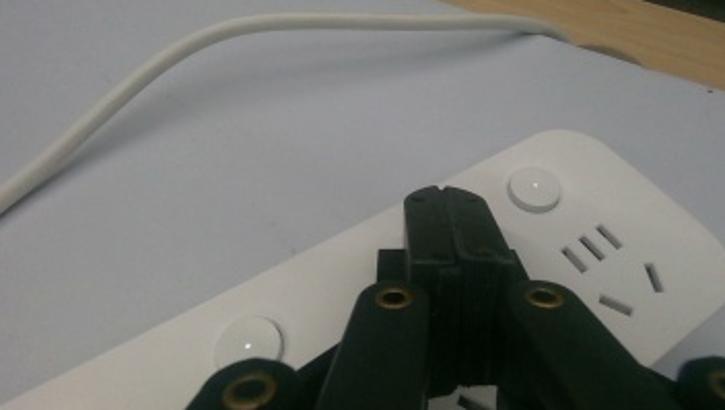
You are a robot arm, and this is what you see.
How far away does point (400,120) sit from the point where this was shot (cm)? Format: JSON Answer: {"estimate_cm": 18.4}
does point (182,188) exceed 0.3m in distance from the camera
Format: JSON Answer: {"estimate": false}
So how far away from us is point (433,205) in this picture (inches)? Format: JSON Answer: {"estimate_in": 3.7}
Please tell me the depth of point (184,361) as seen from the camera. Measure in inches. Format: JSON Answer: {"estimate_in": 3.9}
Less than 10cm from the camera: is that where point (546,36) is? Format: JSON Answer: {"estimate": false}
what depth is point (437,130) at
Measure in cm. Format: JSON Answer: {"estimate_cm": 17.9}
